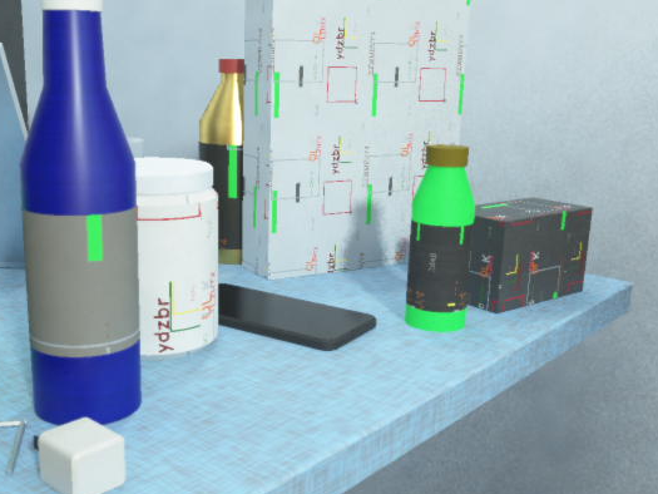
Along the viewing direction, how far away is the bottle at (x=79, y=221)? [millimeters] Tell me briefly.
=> 386 millimeters or so.
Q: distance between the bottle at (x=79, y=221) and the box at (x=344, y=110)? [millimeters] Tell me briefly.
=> Best guess: 370 millimeters.
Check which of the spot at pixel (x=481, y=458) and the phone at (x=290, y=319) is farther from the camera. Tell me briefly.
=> The spot at pixel (x=481, y=458) is the more distant one.
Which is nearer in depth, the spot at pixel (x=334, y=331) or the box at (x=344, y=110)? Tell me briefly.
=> It's the spot at pixel (x=334, y=331).
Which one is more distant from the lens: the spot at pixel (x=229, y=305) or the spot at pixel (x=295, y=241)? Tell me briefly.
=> I'd go with the spot at pixel (x=295, y=241).
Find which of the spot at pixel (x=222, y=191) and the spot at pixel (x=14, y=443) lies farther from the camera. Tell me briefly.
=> It would be the spot at pixel (x=222, y=191).
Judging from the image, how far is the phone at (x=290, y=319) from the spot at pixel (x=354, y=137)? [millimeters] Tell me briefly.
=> Roughly 217 millimeters.
